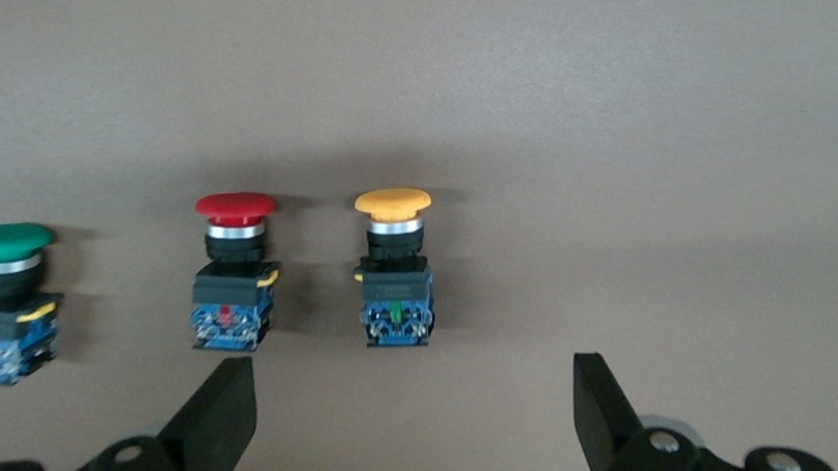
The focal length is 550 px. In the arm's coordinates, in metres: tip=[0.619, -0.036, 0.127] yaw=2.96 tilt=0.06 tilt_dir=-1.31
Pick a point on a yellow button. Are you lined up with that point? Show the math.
Yellow button: at (395, 271)
Going straight down, the gripper lands at: (432, 267)
Error right in the image ≈ -0.018 m
Error up in the image ≈ 0.001 m
Image right, in the arm's axes = (cos(yaw), sin(yaw)) = (cos(2.96), sin(2.96)) = (-0.984, 0.181)
Image up, in the arm's axes = (-sin(yaw), cos(yaw)) = (-0.181, -0.984)
Move = error right · image right + error up · image up = -0.018 · (-0.984, 0.181) + 0.001 · (-0.181, -0.984) = (0.018, -0.004) m
Goal = tip + move = (0.619, -0.036) + (0.018, -0.004) = (0.637, -0.040) m
Distance to move = √(0.018² + (-0.004)²) = 0.018 m
Lined up (within 0.02 m)? 0.018 < 0.02, so yes
